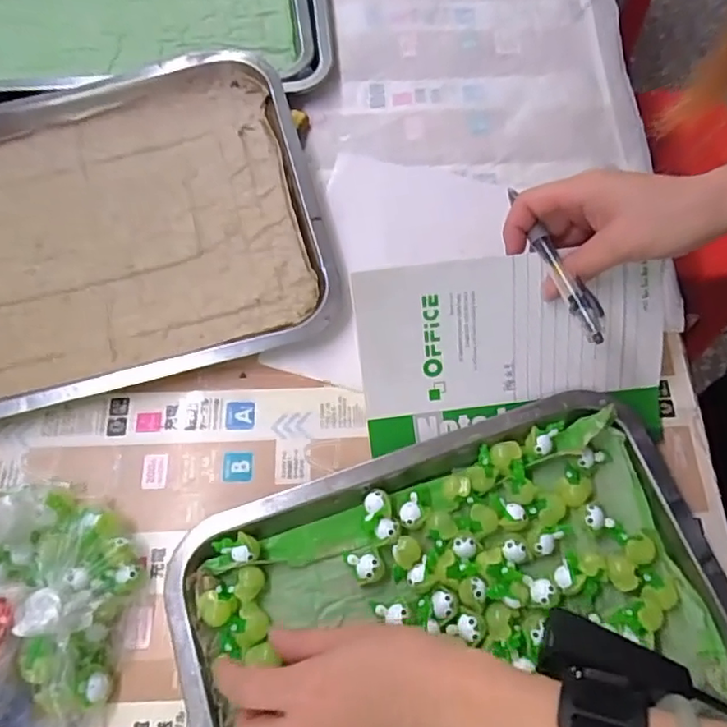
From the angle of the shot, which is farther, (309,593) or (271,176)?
(271,176)

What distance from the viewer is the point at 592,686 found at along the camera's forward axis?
26.5cm

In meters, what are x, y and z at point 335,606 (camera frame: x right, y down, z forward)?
(-0.016, 0.148, 0.364)

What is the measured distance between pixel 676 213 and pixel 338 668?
0.291m

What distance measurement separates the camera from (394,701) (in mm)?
275

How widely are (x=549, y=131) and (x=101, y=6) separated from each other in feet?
1.379

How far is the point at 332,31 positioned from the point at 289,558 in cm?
46.4

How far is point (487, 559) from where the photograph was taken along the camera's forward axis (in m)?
0.359

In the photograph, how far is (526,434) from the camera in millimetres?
391

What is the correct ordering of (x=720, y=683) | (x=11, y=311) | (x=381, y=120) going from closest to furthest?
(x=720, y=683) < (x=11, y=311) < (x=381, y=120)

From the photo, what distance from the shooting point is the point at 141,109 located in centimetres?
49.9

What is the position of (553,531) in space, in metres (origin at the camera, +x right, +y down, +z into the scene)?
(0.117, 0.103, 0.363)

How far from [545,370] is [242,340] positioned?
0.207m

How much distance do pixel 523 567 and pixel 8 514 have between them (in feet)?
1.000

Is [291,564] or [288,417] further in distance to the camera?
[288,417]

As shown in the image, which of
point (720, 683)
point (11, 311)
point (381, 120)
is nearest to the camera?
point (720, 683)

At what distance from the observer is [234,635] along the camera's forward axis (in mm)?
352

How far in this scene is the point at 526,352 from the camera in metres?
0.385

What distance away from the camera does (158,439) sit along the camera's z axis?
0.412 metres

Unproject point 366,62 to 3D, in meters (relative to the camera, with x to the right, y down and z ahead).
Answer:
(0.004, -0.276, 0.545)

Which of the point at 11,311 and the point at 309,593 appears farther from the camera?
the point at 11,311

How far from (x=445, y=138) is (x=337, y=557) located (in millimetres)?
354

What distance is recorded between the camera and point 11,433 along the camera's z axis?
0.413m
